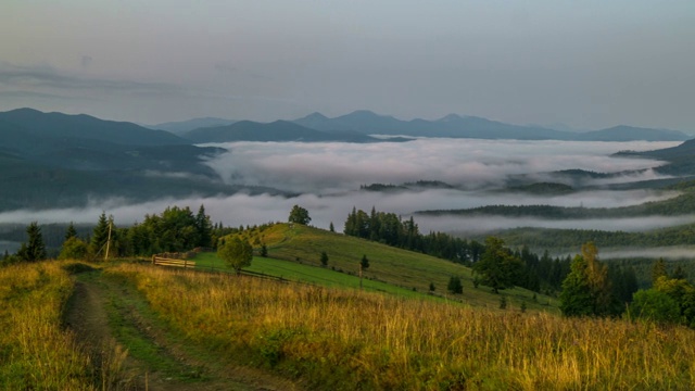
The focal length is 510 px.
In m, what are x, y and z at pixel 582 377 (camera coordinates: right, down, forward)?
(3.85, 2.98, 8.41)

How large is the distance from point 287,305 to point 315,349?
4.88m

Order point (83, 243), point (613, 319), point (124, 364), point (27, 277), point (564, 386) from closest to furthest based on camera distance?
1. point (564, 386)
2. point (124, 364)
3. point (613, 319)
4. point (27, 277)
5. point (83, 243)

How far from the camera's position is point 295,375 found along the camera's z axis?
447 inches

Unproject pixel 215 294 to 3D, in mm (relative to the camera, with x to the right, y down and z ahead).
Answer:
(-4575, 3445, 17797)

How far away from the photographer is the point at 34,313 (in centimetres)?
1523

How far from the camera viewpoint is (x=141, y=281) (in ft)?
87.8

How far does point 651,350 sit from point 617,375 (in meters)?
2.16

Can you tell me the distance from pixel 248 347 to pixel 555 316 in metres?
9.23

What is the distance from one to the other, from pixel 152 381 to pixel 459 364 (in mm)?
6637

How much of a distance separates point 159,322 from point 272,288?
4.89 metres

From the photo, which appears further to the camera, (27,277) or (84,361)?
(27,277)

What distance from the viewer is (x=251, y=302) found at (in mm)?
17219

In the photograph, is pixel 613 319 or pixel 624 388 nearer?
pixel 624 388

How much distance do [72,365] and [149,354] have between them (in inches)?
159

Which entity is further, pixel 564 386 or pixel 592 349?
pixel 592 349

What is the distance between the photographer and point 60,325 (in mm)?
14867

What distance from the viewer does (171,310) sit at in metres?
18.2

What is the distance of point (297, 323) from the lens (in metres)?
13.2

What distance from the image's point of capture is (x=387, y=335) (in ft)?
37.1

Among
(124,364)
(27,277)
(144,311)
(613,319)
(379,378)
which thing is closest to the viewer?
(379,378)

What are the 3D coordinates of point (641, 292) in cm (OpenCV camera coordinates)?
(3369, 1115, 5888)

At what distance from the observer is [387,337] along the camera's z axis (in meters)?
11.1
